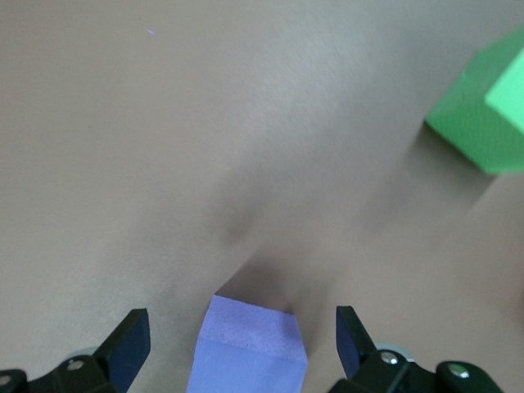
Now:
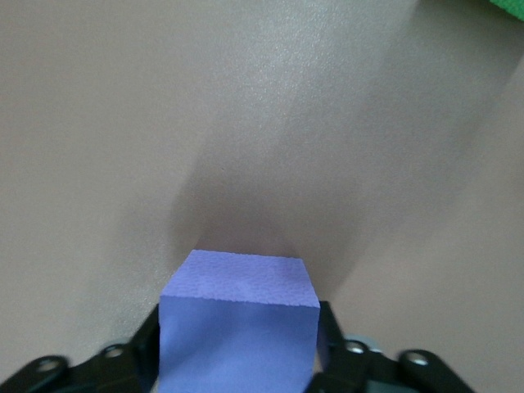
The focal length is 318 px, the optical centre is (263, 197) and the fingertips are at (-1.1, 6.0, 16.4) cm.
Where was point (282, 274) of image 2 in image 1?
[281, 330]
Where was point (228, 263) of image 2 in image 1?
[241, 312]
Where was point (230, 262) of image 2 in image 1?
[243, 312]
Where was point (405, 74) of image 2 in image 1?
[396, 193]
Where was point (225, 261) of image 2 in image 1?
[239, 310]
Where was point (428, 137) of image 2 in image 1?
[405, 240]
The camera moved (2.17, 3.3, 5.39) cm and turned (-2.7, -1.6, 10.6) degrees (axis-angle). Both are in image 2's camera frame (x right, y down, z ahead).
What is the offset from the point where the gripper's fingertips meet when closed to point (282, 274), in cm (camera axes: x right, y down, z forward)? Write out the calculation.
Same point in image 1: (281, 330)
Lens distortion: small
Without the rotation = (281, 330) rotated by (2.7, 1.6, -10.6) degrees = (312, 307)
Parallax in y = 307 - 274 = 33 px
Pixels from centre = 307 - 197 = 110 px
Depth = (focal length * move down - pixels from centre * move ahead) / parallax = (318 * 3.3 - 110 * 5.39) / 33 = (1049.4 - 592.9) / 33 = 456.5 / 33 = 13.8 cm
Right of the camera = (x - centre x) * depth / focal length = (282 - 263) * 13.8 / 318 = 0.8 cm
Down from the camera = (y - centre y) * depth / focal length = (274 - 197) * 13.8 / 318 = 3.3 cm
Offset = (right, down, depth) - fingertips = (0.8, 3.3, 13.8) - (-1.1, 6.0, 16.4) = (1.9, -2.7, -2.6) cm
Would the fingertips close on that exact spot? no
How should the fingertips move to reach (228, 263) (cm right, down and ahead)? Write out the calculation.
Same point in image 1: (241, 312)
Lens distortion: small
Without the rotation = (241, 312) rotated by (2.7, 1.6, -10.6) degrees = (270, 297)
Parallax in x = 270 - 228 = 42 px
Pixels from centre = 270 - 263 = 7 px
Depth = (focal length * move right - pixels from centre * move ahead) / parallax = (318 * 2.17 - 7 * 5.39) / 42 = (690.06 - 37.73) / 42 = 652.33 / 42 = 15.5 cm
Right of the camera = (x - centre x) * depth / focal length = (228 - 263) * 15.5 / 318 = -1.7 cm
Down from the camera = (y - centre y) * depth / focal length = (263 - 197) * 15.5 / 318 = 3.2 cm
Offset = (right, down, depth) - fingertips = (-1.7, 3.2, 15.5) - (-1.1, 6.0, 16.4) = (-0.6, -2.8, -0.9) cm
Would the fingertips close on that exact spot? no
